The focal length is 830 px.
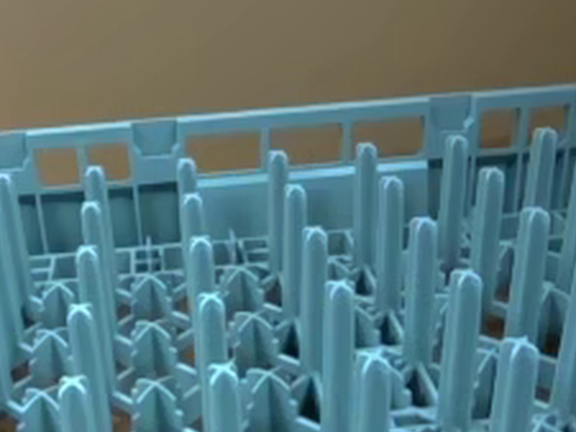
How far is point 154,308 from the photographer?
1.542ft

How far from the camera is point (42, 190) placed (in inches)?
20.49

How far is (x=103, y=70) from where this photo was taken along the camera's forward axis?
1.941 ft

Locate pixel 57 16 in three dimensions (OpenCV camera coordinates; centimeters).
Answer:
(-16.3, -14.0, 57.3)

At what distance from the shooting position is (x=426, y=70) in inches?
24.18

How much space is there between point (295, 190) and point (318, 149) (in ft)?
0.414

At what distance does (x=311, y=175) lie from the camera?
0.545 m

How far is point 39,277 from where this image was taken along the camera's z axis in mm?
514

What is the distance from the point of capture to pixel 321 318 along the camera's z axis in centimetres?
41.3

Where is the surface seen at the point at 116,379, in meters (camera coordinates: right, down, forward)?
(-0.086, 0.082, 0.406)

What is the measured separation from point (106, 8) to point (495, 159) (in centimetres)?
28.0

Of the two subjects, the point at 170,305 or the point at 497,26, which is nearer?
the point at 170,305

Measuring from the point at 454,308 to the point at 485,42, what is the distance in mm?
310

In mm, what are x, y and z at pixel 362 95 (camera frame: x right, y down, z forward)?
(51, -87, 619)

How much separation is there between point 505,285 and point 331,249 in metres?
0.113

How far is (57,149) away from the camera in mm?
521

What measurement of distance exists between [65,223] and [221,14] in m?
0.184

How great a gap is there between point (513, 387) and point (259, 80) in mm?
351

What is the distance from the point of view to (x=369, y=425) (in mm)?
311
